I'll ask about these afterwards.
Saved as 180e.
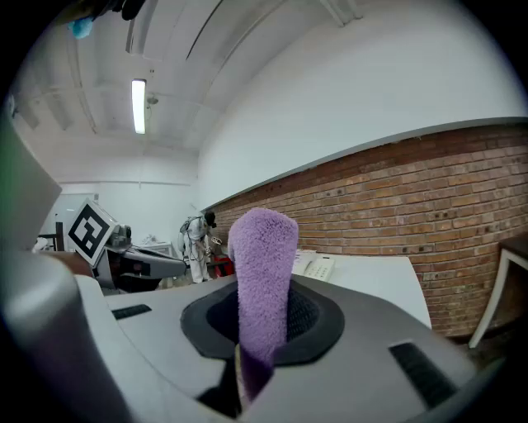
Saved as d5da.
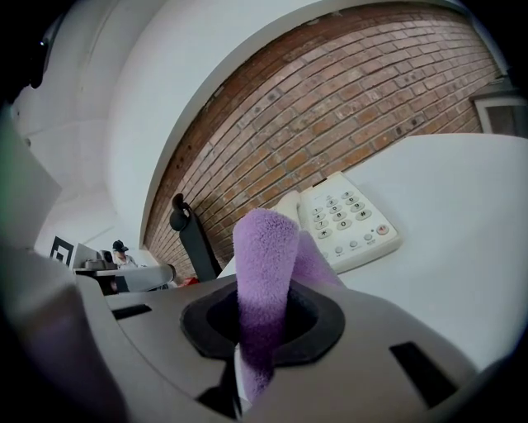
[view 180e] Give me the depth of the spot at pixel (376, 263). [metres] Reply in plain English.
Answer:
In camera coordinates, the spot at pixel (376, 263) has a depth of 0.53 metres.
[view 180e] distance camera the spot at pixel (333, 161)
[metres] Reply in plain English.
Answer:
The depth of the spot at pixel (333, 161) is 0.82 metres.
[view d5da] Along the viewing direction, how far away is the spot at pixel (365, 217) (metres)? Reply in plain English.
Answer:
The z-distance from the camera to the spot at pixel (365, 217) is 0.13 metres.
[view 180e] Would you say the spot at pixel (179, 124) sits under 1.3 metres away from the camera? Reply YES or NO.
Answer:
NO.
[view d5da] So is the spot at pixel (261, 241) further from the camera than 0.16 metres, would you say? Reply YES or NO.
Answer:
NO.
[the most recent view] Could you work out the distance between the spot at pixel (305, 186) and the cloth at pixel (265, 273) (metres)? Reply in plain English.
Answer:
The real-world distance between the spot at pixel (305, 186) and the cloth at pixel (265, 273) is approximately 0.54 metres.
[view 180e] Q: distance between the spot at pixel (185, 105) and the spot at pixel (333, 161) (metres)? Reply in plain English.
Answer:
A straight line from the spot at pixel (185, 105) to the spot at pixel (333, 161) would be 2.75 metres long.
